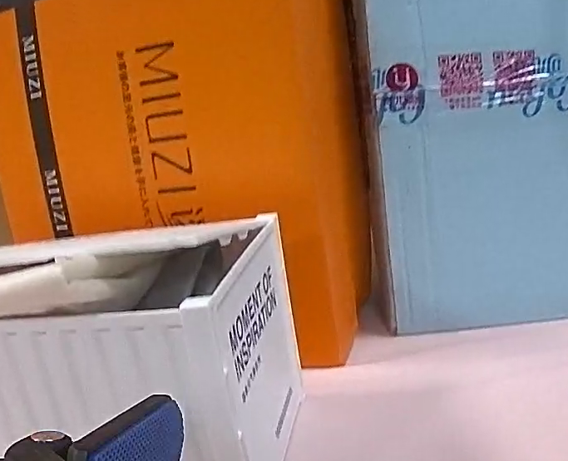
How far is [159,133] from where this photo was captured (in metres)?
0.313

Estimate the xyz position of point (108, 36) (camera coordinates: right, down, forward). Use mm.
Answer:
(-93, -100, 305)

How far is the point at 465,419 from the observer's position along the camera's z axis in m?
0.260

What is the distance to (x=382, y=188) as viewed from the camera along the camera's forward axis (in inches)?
13.11

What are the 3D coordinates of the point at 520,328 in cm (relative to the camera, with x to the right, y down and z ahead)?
(13.4, 5.6, 33.5)

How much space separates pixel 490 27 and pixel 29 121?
0.259m

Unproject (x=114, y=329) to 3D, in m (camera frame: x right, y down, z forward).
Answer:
(-0.053, 0.030, 0.186)

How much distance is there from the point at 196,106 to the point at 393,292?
15.0 cm

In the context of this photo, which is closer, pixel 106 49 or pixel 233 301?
pixel 233 301

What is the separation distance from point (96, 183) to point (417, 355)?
198 mm

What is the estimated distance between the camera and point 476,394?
0.278 metres

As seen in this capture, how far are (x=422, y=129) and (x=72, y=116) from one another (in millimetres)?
189

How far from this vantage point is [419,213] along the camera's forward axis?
1.092 feet

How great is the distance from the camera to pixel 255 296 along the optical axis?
23.7 cm

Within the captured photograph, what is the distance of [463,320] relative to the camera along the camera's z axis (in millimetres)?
346

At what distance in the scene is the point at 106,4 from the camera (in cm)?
30.0

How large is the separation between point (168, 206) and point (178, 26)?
9.2cm

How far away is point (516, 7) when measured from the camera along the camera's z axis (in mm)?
300

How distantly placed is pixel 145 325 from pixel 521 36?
243mm

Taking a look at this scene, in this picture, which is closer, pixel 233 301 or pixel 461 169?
pixel 233 301

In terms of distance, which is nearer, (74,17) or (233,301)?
(233,301)
